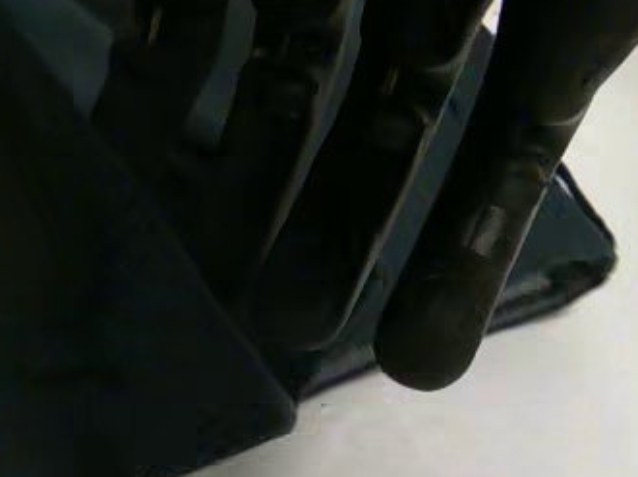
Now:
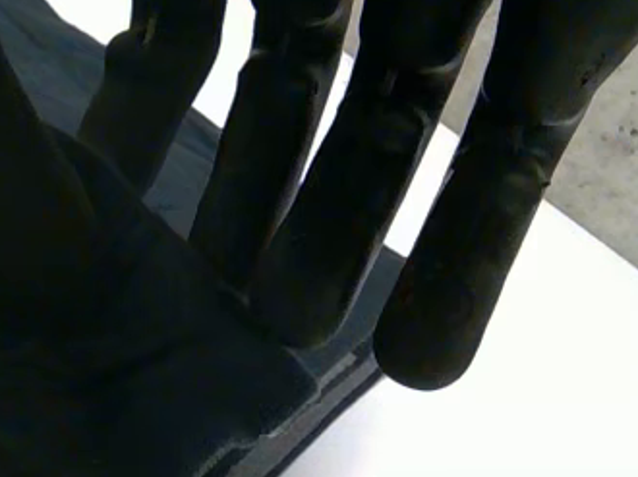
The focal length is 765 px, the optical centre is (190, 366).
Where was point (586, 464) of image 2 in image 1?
out of view
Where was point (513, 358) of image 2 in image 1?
out of view
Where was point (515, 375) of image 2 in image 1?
out of view
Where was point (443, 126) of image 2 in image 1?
out of view
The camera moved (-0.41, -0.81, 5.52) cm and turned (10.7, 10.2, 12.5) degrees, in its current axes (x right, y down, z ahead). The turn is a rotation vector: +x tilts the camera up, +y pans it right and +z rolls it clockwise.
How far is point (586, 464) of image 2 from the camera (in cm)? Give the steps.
Match in image 1: out of view, so can't triangulate
Estimated depth ≈ 31.3 cm
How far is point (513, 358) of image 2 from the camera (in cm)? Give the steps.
Match in image 1: out of view, so can't triangulate
Estimated depth ≈ 35.3 cm
